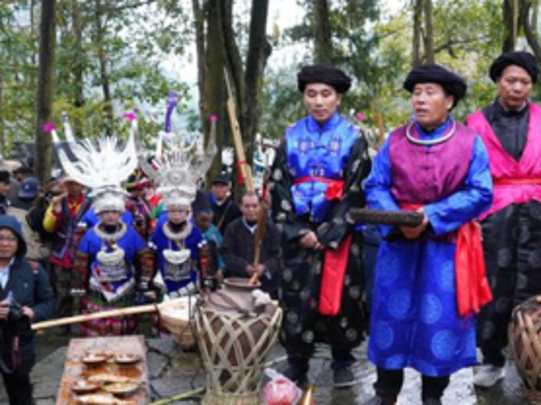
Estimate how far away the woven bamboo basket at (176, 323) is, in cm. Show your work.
Edge pixels: (184, 296), (184, 349)
Real size ≈ 37.7 cm
Apparent size = 349 − 296 = 53 px
Focal length ≈ 870 px
Depth = focal length × real size ÷ apparent size = 870 × 37.7 ÷ 53 = 618.8 cm
